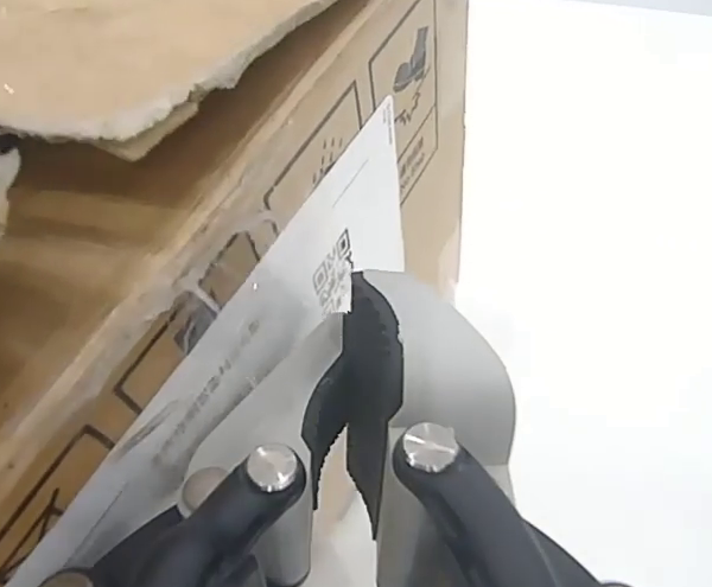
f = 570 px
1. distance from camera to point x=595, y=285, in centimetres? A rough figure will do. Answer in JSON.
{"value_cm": 25}
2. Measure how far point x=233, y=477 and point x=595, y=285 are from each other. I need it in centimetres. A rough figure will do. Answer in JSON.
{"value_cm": 22}
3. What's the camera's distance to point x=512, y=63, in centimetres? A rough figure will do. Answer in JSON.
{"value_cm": 35}
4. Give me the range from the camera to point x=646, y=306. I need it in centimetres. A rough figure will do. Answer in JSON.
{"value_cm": 25}
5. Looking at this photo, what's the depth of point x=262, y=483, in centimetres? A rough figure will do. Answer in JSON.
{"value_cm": 8}
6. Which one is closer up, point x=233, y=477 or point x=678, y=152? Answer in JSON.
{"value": "point x=233, y=477"}
